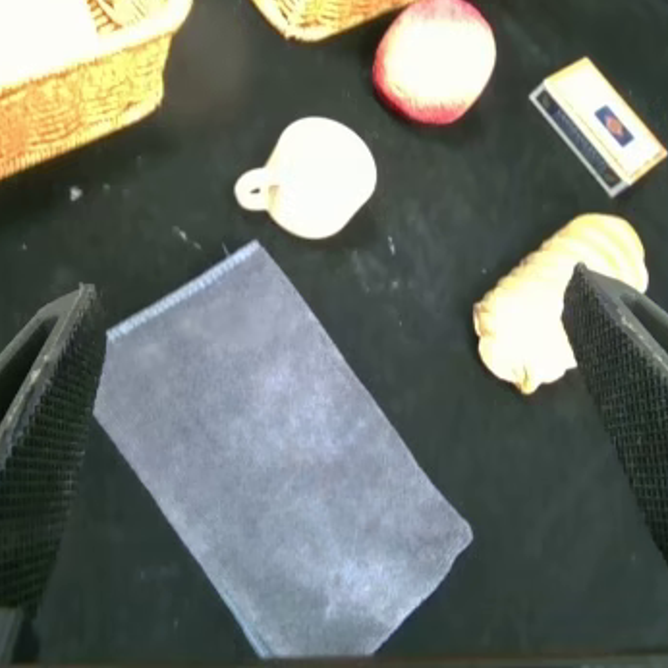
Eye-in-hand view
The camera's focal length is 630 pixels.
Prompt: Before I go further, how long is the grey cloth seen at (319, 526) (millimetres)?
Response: ~178 millimetres

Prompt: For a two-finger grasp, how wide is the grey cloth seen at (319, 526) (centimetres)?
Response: ~11.2 centimetres

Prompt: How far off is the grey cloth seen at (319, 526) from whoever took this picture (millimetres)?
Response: ~274 millimetres

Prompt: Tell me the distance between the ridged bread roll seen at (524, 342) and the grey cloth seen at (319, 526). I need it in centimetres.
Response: ~15.3 centimetres

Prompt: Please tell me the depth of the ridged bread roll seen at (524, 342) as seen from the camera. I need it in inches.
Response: ~13.3 inches

